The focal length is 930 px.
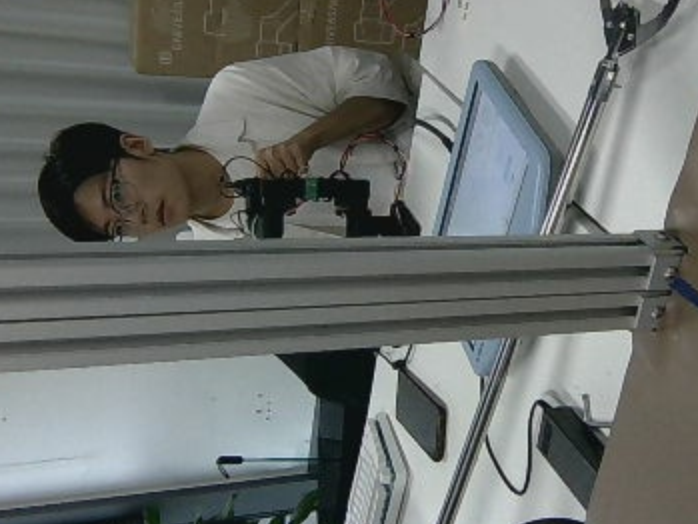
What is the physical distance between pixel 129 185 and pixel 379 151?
0.398 m

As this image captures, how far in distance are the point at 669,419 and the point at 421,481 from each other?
0.676m

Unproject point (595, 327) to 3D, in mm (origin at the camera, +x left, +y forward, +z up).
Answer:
(-160, 597, -43)

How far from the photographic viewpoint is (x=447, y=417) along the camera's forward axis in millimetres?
1173

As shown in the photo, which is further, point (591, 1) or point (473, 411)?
point (473, 411)

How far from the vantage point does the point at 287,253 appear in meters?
0.520

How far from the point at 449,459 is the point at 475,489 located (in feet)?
0.250

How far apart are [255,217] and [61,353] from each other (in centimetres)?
78.6

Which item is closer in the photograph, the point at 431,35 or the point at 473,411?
the point at 473,411

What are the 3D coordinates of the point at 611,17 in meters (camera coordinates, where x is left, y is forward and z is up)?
(-0.223, 0.767, 0.210)

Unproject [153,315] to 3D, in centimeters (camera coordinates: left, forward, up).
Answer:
(10.1, 50.3, -2.7)

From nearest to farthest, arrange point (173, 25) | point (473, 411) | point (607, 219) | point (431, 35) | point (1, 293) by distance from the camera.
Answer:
point (1, 293), point (607, 219), point (473, 411), point (431, 35), point (173, 25)

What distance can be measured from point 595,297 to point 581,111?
12.50 inches

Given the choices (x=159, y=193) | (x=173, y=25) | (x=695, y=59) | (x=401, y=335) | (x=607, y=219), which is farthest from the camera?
(x=173, y=25)

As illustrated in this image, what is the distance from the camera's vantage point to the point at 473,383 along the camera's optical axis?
1097mm

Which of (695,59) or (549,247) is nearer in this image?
(549,247)

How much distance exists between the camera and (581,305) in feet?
1.915

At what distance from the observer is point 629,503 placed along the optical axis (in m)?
0.671

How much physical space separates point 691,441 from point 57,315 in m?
0.395

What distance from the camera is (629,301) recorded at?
0.593 m

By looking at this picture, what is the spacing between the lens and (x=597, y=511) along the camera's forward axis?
71.3cm

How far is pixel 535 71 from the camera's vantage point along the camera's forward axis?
934mm

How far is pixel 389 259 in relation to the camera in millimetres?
533
